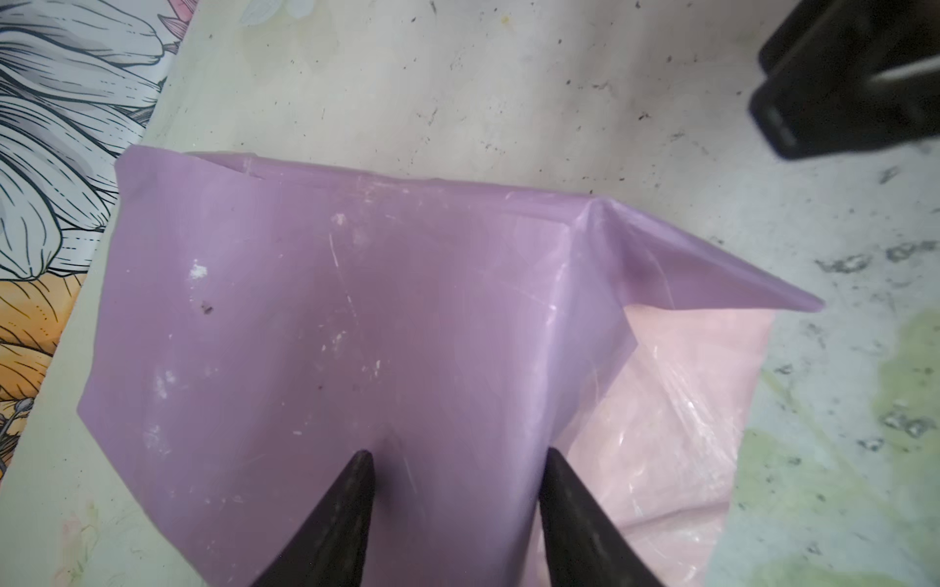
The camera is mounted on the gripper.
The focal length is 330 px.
**Question:** Will moving the gripper forward by 0.013 meters overshoot the gift box at 356,305 at the fingertips?
**Answer:** no

**Question:** Should the gift box at 356,305 go left or right, in this view, to end up in line with the gripper?
**Answer:** right

**Question:** In which vertical direction within the image would the gripper move toward the gift box at 356,305?
**Answer:** up

